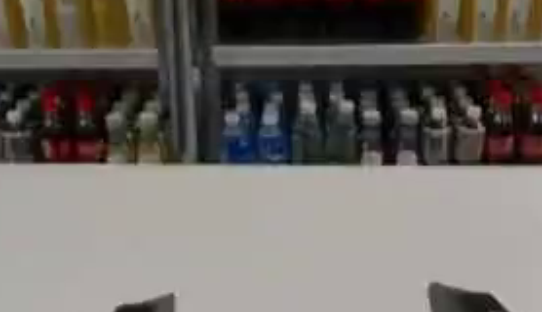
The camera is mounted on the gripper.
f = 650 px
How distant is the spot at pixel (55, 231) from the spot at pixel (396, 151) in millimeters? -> 981 millimeters
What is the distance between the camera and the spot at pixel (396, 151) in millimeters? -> 1418 millimeters
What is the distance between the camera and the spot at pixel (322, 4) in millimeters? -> 1336 millimeters
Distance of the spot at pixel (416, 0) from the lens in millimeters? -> 1330 millimeters
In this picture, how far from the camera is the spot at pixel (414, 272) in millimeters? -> 493 millimeters
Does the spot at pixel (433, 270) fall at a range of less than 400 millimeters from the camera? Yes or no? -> No
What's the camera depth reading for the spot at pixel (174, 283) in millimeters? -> 484 millimeters
